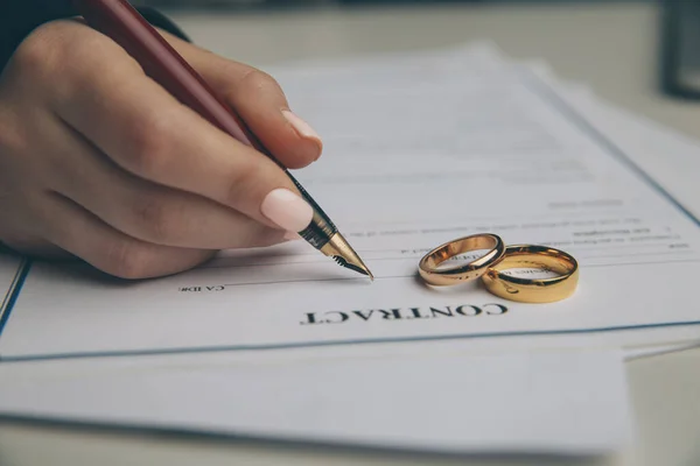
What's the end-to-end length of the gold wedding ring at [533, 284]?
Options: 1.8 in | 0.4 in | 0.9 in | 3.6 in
0.9 in
